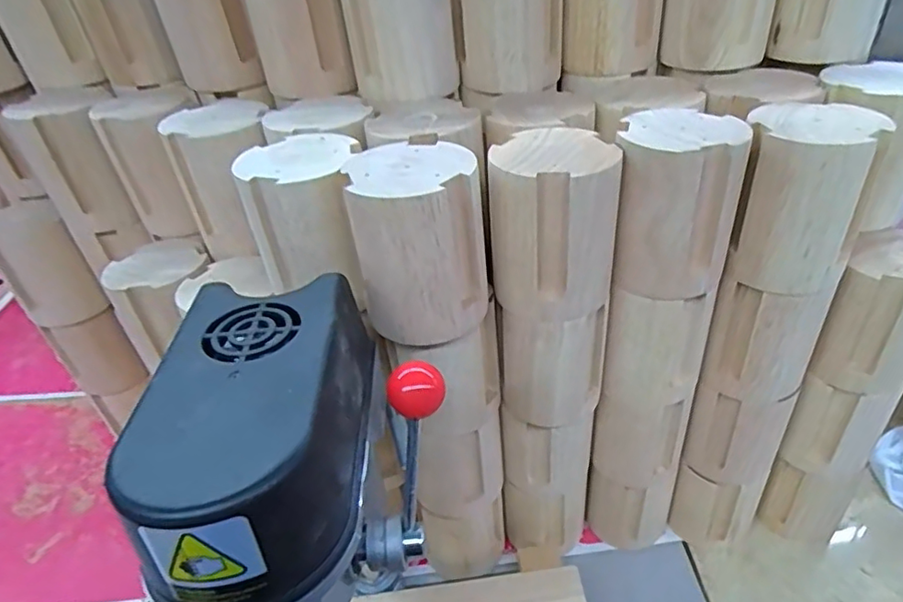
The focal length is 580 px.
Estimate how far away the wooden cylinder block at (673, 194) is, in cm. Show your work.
Edges: (681, 109), (681, 300)
Actual size ≈ 12.2 cm
Apparent size = 300 - 109 = 191 px
Depth = focal length × actual size / apparent size = 580 × 12.2 / 191 = 37.0 cm
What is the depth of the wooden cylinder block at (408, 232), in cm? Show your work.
Edges: (407, 143), (424, 347)
Actual size ≈ 12.4 cm
Apparent size = √((424 - 407)² + (347 - 143)²) = 205 px
Depth = focal length × actual size / apparent size = 580 × 12.4 / 205 = 35.1 cm
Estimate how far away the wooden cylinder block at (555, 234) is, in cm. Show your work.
Edges: (555, 127), (555, 319)
Actual size ≈ 12.2 cm
Apparent size = 319 - 127 = 192 px
Depth = focal length × actual size / apparent size = 580 × 12.2 / 192 = 36.9 cm
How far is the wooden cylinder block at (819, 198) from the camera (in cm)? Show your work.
Edges: (824, 104), (795, 295)
Actual size ≈ 12.1 cm
Apparent size = √((824 - 795)² + (295 - 104)²) = 193 px
Depth = focal length × actual size / apparent size = 580 × 12.1 / 193 = 36.4 cm
